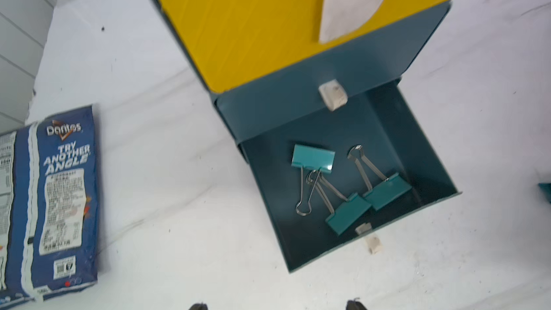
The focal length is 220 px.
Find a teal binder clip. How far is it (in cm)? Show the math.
Pixel: (394, 186)
Opposite edges: (348, 153), (394, 199)
Apparent span = √((394 - 348)² + (199 - 153)²) = 65 px
Actual span ≈ 7.5 cm
Depth = focal length · actual span / apparent span = 220 · 7.5 / 65 = 25.4 cm
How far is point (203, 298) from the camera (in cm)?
26.7
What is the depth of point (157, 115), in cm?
31.9
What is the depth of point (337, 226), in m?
0.259
